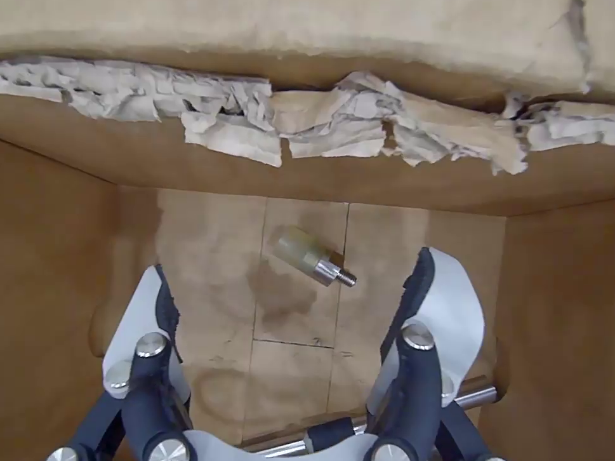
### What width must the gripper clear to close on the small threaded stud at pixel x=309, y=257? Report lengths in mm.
around 26 mm

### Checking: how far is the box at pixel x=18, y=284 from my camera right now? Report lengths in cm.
around 15 cm

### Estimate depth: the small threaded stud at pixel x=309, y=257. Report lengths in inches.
around 8 in

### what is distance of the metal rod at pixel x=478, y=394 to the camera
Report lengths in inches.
around 8 in

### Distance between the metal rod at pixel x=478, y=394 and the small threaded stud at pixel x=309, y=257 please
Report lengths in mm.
around 160 mm

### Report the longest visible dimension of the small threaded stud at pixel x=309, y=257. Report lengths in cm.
around 7 cm

